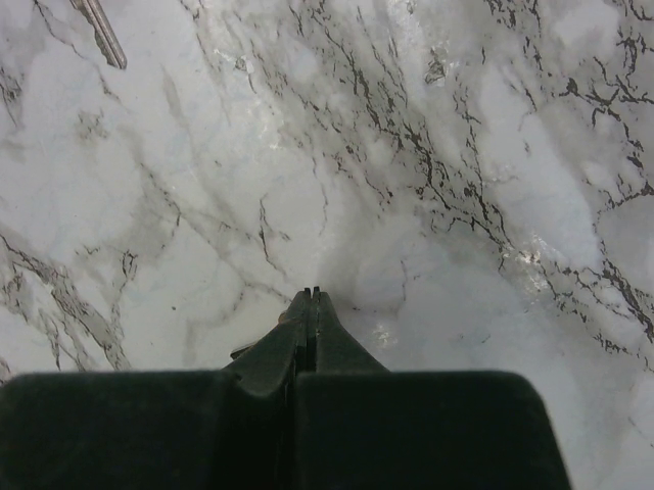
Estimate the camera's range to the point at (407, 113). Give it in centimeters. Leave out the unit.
13.9
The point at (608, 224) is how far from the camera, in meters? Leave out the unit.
0.134
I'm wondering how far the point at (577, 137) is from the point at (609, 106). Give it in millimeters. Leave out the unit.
12
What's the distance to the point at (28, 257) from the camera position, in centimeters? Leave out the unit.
19.6
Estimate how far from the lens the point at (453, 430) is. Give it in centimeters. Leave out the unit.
3.1
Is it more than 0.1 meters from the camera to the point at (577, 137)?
Yes.
